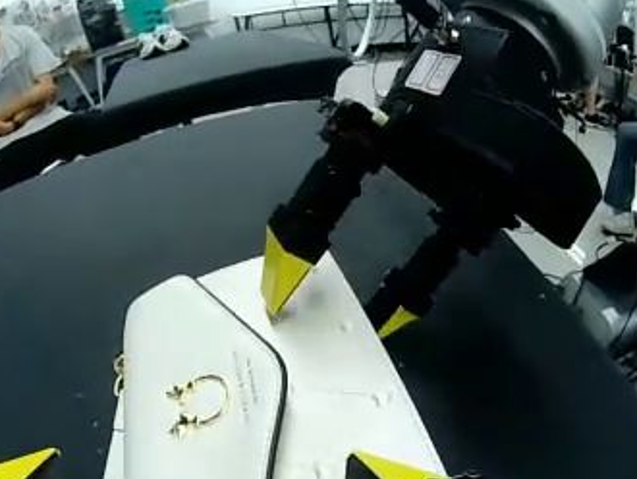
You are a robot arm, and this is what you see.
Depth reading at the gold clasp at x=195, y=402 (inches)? 6.8 inches
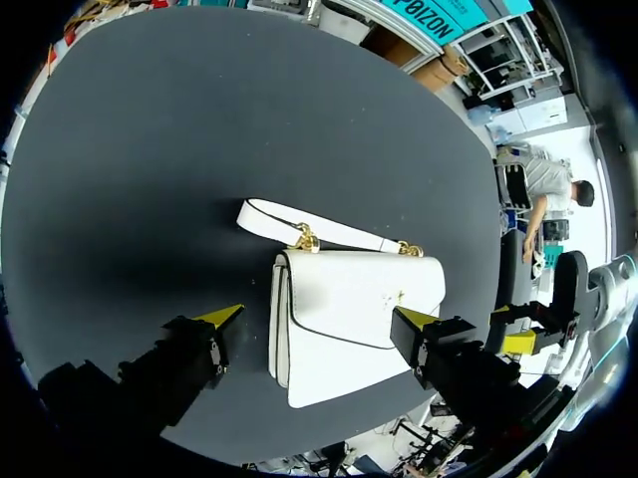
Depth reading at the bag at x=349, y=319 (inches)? 6.4 inches
